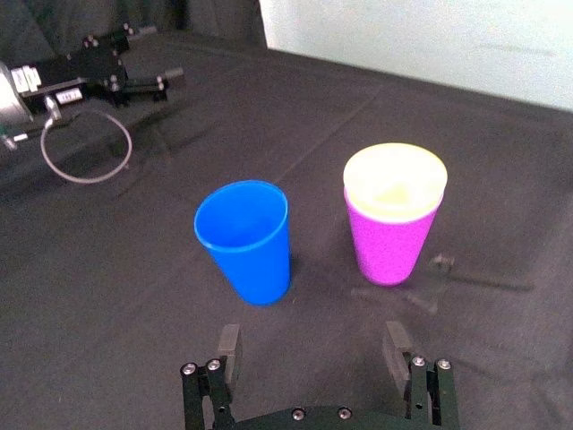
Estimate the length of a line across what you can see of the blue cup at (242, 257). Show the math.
Actual size ≈ 9.2 cm
Edge pixels: (239, 181), (244, 300)
Size in the image = √((244 − 239)² + (300 − 181)²) = 119 px
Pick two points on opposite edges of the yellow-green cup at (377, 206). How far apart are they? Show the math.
Actual size ≈ 6.0 cm
Edge pixels: (344, 192), (430, 229)
Size in the image = √((430 − 344)² + (229 − 192)²) = 94 px
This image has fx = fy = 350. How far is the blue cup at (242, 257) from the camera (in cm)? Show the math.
Depth = focal length × actual size ÷ size in the image = 350 × 9.2 ÷ 119 = 27.1 cm
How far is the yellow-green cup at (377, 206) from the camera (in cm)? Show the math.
Depth = focal length × actual size ÷ size in the image = 350 × 6.0 ÷ 94 = 22.3 cm
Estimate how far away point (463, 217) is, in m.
0.315
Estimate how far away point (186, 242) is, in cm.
33.9
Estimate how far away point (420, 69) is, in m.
0.764
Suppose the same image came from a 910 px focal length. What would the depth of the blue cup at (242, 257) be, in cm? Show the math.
Depth = focal length × actual size ÷ size in the image = 910 × 9.2 ÷ 119 = 70.4 cm
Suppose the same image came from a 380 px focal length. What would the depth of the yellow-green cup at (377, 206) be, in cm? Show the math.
Depth = focal length × actual size ÷ size in the image = 380 × 6.0 ÷ 94 = 24.3 cm
